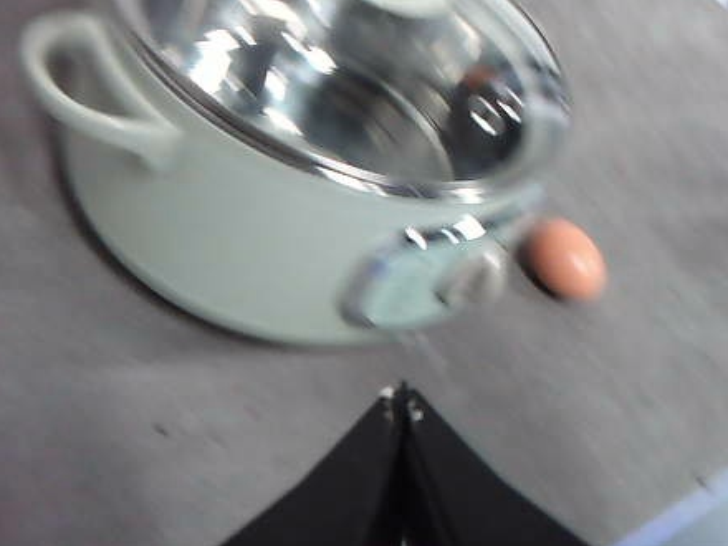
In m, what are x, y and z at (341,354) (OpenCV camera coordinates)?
(-0.012, 0.045, 0.410)

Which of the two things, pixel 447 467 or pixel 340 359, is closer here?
pixel 447 467

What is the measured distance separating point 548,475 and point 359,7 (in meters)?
0.263

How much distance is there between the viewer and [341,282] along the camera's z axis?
0.326 m

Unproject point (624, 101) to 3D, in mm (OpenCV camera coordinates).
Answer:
(253, -167, 719)

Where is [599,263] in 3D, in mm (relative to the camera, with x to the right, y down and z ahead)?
(159, -6, 500)

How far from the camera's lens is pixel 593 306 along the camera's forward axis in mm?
510

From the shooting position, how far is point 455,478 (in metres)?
0.097

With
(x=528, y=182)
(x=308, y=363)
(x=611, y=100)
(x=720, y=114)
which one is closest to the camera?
(x=528, y=182)

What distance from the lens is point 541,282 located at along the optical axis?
19.73 inches

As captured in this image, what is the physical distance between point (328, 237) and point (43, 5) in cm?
31.7

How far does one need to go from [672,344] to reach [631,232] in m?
0.107

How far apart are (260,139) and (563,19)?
0.605 meters

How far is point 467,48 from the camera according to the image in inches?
17.41

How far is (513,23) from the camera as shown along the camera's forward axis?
438mm

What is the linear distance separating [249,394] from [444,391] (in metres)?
0.111

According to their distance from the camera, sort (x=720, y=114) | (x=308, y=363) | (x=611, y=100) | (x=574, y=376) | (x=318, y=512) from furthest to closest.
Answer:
(x=720, y=114) → (x=611, y=100) → (x=574, y=376) → (x=308, y=363) → (x=318, y=512)

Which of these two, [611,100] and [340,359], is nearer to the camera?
[340,359]

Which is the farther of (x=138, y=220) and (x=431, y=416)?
(x=138, y=220)

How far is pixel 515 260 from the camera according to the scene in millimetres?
510

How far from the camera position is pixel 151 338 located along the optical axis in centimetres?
37.8

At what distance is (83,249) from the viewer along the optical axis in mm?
396

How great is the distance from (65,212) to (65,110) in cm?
13.4
